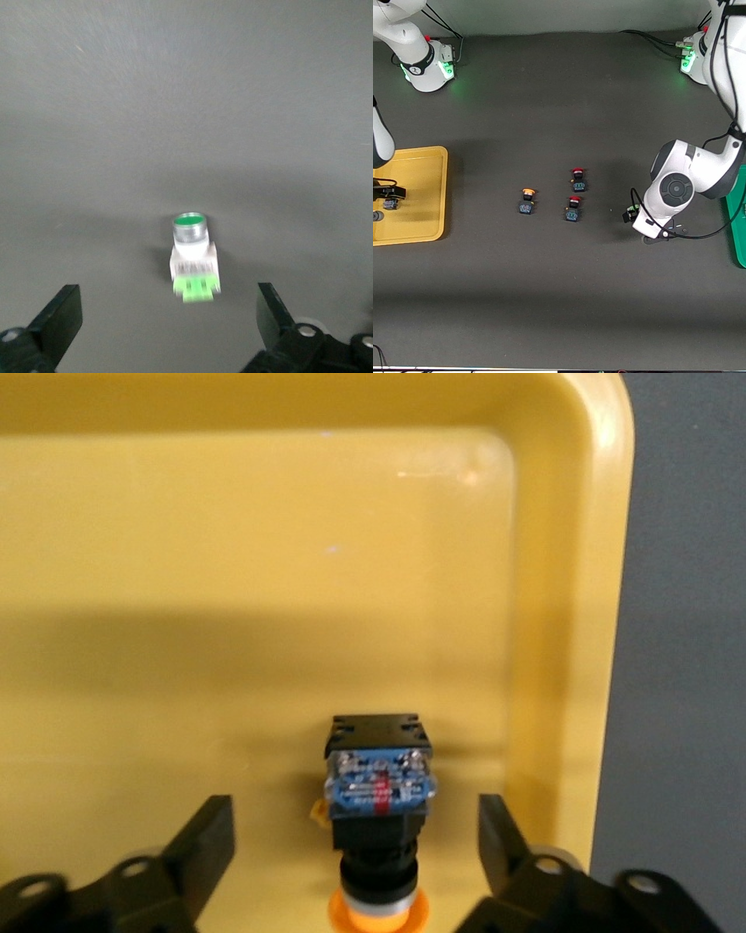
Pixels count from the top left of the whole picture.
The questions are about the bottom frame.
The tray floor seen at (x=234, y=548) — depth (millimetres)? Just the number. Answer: 151
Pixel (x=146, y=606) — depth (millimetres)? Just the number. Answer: 154
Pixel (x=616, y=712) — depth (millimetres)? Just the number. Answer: 182
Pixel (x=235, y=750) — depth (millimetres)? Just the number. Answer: 171
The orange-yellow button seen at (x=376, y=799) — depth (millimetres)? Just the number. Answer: 144
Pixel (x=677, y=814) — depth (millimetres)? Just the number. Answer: 197
